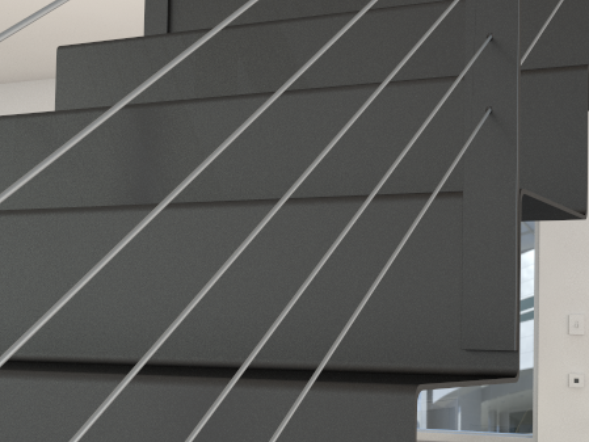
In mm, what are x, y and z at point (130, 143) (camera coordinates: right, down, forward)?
(-212, -100, 1520)

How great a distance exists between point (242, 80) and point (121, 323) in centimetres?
63

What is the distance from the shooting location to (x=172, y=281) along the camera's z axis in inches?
46.3

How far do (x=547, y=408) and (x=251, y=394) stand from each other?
11.5ft

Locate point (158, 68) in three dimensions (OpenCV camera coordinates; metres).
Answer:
(-0.21, -0.23, 1.81)

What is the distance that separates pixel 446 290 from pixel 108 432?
0.33m

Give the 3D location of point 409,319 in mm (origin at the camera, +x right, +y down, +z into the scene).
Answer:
(105, 90, 1053)

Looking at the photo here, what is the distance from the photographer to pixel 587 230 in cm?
418

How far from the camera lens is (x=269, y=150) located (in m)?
1.42

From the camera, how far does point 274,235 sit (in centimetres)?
113

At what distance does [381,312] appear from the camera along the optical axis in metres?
1.07

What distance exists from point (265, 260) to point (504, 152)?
10.1 inches

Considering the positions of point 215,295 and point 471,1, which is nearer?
point 471,1

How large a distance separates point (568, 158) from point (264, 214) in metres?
0.35

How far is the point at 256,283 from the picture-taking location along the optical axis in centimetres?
113

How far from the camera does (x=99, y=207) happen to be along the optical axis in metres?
1.23

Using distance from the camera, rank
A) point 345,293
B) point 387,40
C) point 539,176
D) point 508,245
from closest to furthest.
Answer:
point 508,245 < point 345,293 < point 539,176 < point 387,40

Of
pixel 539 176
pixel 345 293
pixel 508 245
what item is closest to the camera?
pixel 508 245

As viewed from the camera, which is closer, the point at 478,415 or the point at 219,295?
the point at 219,295

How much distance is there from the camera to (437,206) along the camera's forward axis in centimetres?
105

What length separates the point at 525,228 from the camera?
4359mm

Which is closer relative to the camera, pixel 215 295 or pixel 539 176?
pixel 215 295

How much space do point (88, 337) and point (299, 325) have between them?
0.81ft
